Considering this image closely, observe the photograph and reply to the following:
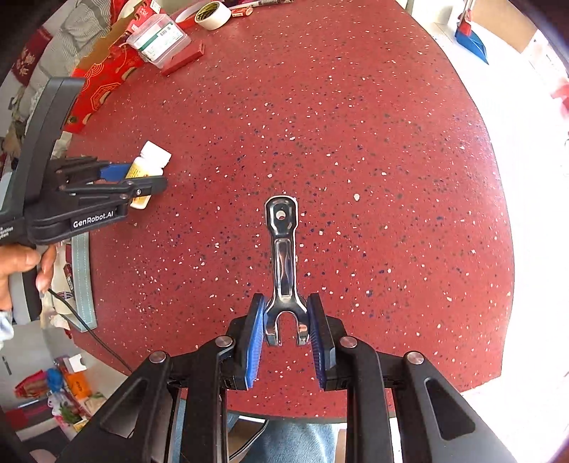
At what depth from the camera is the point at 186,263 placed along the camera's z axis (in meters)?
0.196

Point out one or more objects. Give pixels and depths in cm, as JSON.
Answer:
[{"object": "shiny metal clip", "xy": [282, 256], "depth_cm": 11.1}]

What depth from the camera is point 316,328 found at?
0.279ft

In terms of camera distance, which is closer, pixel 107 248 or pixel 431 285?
pixel 431 285

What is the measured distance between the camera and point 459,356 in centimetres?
13.1

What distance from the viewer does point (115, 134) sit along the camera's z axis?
23.9 centimetres

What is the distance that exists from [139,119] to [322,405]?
41.2 cm

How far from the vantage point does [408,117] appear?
14.5cm

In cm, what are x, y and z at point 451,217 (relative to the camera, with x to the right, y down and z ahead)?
(13.1, -2.0, 13.8)

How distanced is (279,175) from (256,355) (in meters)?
0.137

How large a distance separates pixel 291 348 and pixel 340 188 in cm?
13.5

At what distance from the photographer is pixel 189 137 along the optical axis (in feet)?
0.646

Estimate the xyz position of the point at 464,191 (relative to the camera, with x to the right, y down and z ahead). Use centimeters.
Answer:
(14.8, -4.3, 13.4)

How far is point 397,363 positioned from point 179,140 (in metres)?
0.261

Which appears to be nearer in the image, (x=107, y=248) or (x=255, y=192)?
(x=255, y=192)

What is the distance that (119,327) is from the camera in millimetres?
230

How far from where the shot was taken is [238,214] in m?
0.182

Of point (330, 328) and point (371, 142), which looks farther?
point (371, 142)
